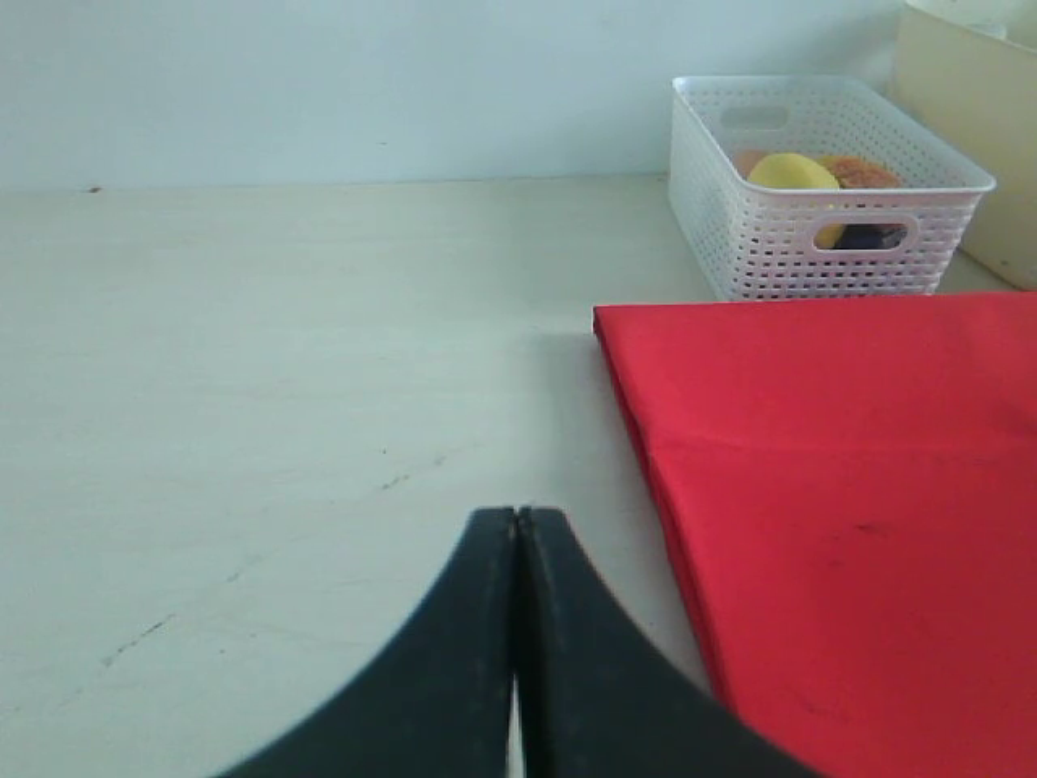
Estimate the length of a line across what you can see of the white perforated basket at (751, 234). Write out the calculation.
True span ~ 22.5 cm
Edges: (669, 188), (990, 188)
Span in the image = 990 - 669 = 321 px
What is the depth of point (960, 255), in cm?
57.2
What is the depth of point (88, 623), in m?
0.315
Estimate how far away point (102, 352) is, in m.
0.463
